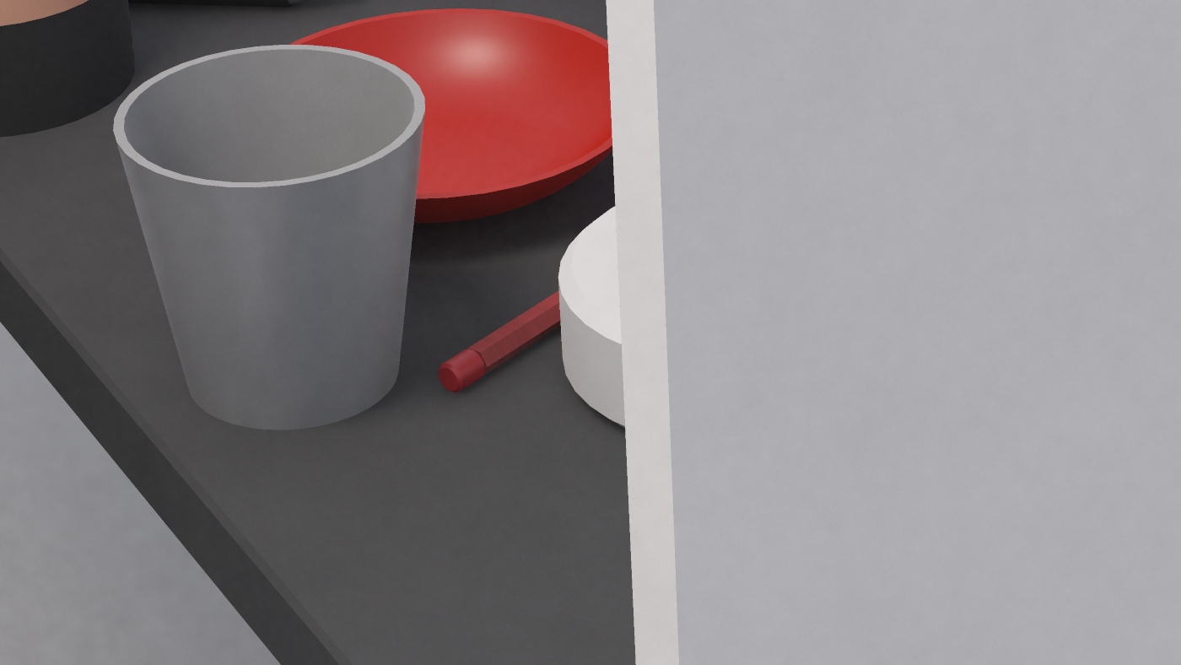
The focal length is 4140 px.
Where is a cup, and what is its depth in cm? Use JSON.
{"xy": [279, 253], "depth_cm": 115.1}
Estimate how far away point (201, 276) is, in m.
1.16
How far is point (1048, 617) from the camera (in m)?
0.90
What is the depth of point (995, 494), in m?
0.87
